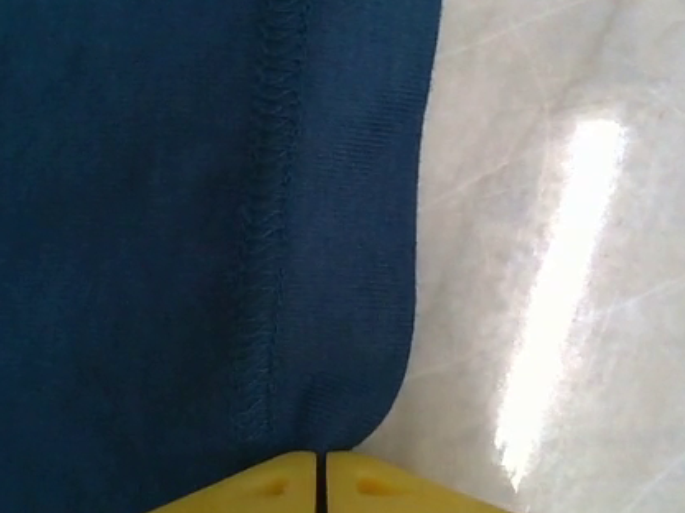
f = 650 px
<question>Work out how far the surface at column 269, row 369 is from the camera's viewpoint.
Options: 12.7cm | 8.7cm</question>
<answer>8.7cm</answer>
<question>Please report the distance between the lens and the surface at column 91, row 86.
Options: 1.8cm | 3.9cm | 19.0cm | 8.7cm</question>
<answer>8.7cm</answer>
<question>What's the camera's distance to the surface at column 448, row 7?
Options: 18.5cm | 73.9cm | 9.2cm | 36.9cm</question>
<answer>9.2cm</answer>
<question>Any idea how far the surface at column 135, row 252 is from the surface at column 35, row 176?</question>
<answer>1.8cm</answer>
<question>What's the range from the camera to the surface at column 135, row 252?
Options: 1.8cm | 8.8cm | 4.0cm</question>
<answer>8.8cm</answer>
